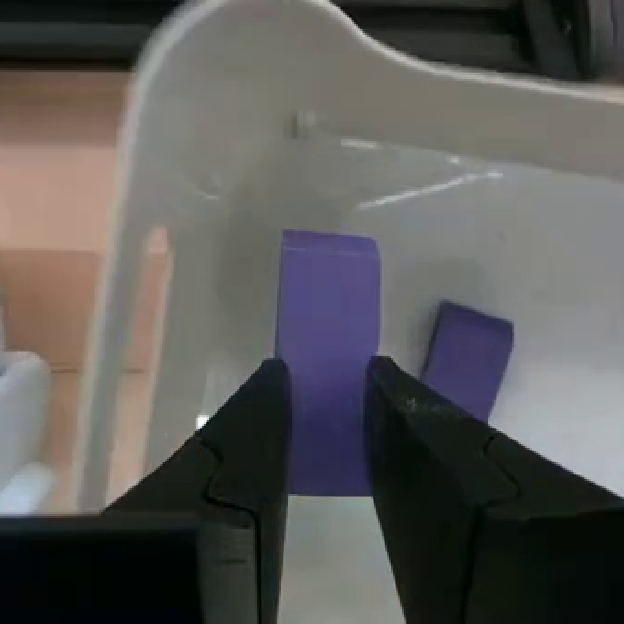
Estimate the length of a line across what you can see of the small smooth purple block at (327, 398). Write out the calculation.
Real span ≈ 4.9 cm
Opposite edges: (327, 234), (327, 494)
Apparent span = 494 - 234 = 260 px
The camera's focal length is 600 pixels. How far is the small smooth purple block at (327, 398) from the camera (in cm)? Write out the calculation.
Distance = focal length · real span / apparent span = 600 · 4.9 / 260 = 11.3 cm
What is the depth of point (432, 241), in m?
0.164
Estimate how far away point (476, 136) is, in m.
0.144
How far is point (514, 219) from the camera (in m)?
0.163
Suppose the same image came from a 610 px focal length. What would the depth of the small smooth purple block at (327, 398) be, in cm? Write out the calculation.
Distance = focal length · real span / apparent span = 610 · 4.9 / 260 = 11.5 cm
